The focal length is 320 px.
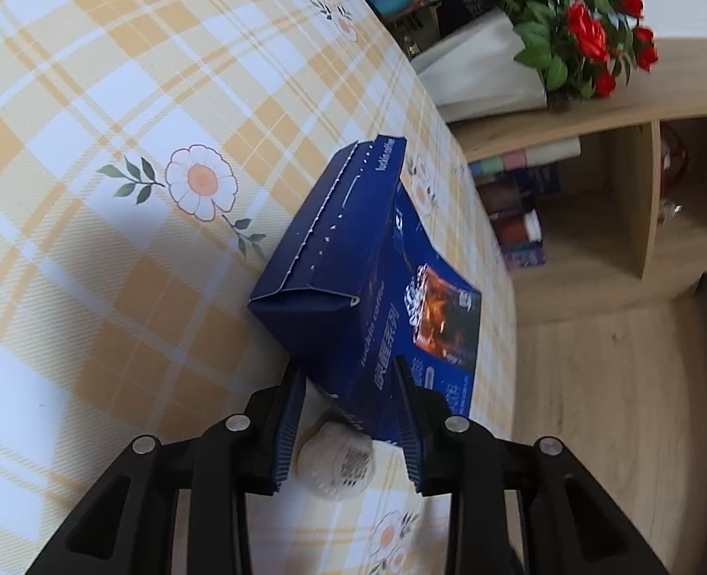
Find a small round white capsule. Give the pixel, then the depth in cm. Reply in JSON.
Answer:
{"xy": [338, 460], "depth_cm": 12.5}

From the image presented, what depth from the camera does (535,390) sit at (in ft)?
2.202

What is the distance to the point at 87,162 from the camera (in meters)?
0.069

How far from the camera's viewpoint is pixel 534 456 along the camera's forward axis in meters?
0.064

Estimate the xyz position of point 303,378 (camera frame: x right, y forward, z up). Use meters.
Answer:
(-0.018, 0.114, -0.034)

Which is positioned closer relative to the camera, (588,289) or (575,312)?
(588,289)

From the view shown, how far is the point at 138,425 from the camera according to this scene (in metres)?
0.075

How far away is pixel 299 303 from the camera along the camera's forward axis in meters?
0.100

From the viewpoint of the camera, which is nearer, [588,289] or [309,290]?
[309,290]

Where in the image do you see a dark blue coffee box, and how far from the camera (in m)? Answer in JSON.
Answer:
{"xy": [365, 272], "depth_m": 0.100}

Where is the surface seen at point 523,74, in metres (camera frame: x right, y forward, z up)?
(0.237, 0.323, 0.290)

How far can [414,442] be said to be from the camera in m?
0.076

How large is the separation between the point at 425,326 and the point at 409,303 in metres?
0.020

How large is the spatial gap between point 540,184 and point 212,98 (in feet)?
2.824

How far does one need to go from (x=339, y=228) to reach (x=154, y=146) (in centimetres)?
7.5

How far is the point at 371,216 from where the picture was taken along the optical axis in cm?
11.7

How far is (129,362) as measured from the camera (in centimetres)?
7.7

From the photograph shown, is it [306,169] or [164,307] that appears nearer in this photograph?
[164,307]

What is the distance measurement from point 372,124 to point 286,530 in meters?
0.263
